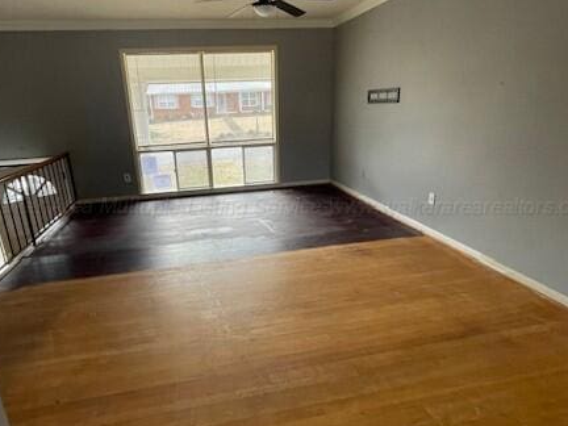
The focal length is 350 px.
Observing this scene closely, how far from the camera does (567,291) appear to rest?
8.23 feet

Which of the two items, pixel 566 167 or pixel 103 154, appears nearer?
pixel 566 167

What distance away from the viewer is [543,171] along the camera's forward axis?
8.39ft

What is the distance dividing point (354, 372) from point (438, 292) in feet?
3.64

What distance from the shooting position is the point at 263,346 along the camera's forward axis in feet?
6.80

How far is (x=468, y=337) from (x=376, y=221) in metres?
2.07

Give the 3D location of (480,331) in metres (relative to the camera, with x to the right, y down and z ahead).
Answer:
(1.18, 0.72, 2.25)

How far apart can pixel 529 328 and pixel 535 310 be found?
242 mm

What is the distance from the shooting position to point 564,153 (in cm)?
241

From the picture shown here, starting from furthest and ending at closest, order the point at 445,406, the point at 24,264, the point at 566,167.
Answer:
the point at 24,264
the point at 566,167
the point at 445,406

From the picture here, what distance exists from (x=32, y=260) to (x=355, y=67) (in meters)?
4.47

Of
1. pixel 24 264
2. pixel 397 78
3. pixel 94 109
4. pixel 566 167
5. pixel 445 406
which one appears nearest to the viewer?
pixel 445 406

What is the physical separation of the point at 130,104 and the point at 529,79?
454 cm

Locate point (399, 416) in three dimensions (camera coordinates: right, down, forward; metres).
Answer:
(0.51, 0.92, 1.65)

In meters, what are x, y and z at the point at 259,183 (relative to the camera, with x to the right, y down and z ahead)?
(-0.43, -0.49, 5.75)

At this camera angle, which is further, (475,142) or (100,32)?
(100,32)

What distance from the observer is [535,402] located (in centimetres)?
175

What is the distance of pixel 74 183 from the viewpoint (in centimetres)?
486

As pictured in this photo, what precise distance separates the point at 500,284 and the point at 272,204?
2.82 m

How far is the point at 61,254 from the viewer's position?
3.29 m

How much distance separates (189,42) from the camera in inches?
188

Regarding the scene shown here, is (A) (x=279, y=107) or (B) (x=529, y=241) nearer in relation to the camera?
(B) (x=529, y=241)

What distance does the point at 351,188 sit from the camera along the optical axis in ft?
17.6
